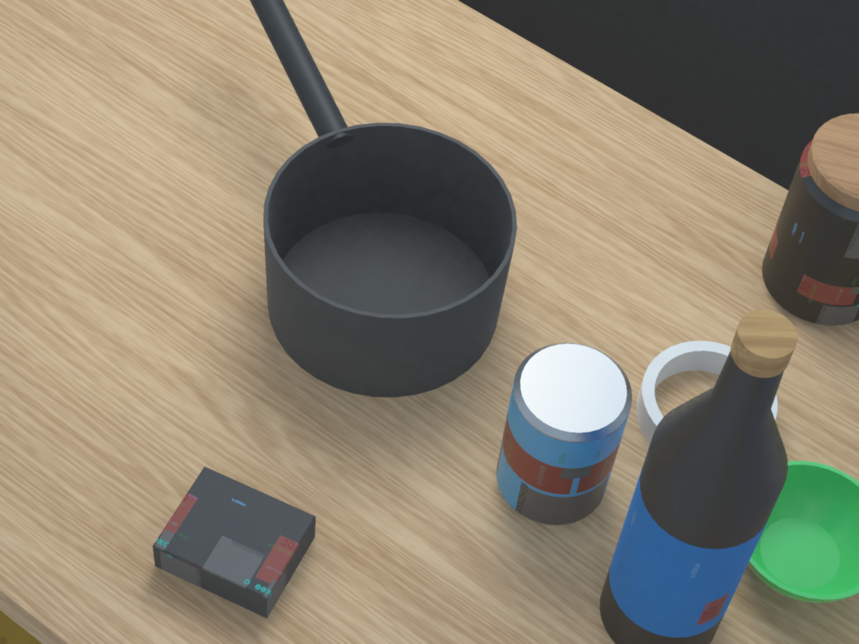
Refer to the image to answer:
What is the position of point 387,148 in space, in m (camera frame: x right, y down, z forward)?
(-0.030, -0.123, 1.211)

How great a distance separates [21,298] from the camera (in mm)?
1200

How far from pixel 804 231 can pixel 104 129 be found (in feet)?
1.726

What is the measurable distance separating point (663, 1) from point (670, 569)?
2.483ft

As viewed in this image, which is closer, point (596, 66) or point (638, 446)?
point (638, 446)

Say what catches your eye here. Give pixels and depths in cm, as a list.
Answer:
- bottle [702,497]: 91.5 cm
- can [562,432]: 103.5 cm

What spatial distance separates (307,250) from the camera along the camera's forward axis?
1.238 metres

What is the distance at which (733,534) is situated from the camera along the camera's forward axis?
93.6 cm

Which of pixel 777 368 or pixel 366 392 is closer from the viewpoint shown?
pixel 777 368

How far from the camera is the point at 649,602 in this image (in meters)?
1.012

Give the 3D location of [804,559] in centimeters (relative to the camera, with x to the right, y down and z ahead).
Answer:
(24.4, 15.5, 111.6)

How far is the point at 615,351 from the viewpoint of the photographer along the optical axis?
120.9 centimetres

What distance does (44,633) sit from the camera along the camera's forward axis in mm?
1060

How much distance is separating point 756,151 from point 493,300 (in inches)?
22.78

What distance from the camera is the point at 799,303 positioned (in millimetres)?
1221

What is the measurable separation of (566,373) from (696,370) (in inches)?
7.00

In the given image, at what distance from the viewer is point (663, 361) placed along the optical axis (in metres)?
1.177

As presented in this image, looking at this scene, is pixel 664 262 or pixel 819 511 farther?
pixel 664 262
